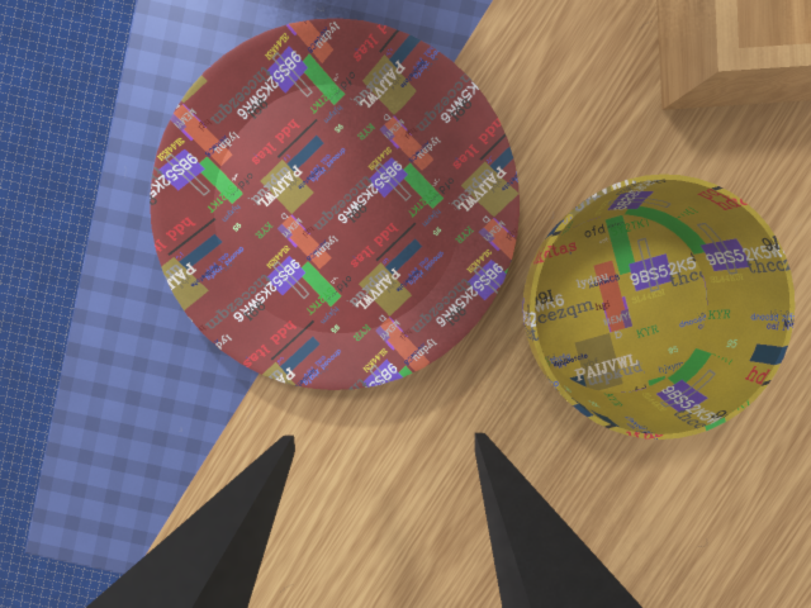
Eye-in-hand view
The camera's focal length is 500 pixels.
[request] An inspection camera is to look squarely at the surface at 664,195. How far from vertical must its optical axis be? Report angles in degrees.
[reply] 80
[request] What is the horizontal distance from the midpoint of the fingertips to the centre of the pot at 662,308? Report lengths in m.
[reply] 0.114
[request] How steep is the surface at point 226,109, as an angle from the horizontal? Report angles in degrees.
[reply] 21
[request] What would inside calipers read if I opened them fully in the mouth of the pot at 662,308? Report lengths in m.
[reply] 0.098
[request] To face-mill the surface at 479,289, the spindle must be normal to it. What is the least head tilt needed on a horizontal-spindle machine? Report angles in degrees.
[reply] 69
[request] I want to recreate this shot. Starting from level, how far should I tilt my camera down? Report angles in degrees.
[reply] 88
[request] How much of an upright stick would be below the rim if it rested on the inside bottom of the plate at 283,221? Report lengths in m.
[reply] 0.009
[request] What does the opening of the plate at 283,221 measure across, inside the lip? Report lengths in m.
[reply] 0.162
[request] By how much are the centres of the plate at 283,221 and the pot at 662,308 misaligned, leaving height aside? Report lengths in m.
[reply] 0.137
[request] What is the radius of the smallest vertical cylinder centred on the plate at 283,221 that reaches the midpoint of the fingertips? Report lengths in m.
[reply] 0.088
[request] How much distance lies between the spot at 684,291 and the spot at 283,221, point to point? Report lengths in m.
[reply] 0.189
